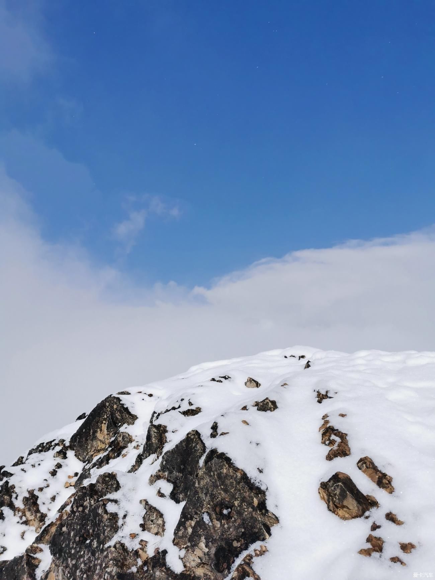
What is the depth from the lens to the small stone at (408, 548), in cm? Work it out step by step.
Edge pixels: (399, 547), (416, 547)
Physical span across the view ≈ 32.1 cm
Span in the image = 416 - 399 = 17 px
Focal length ≈ 340 px
Depth = focal length × physical span / span in the image = 340 × 32.1 / 17 = 642.0 cm
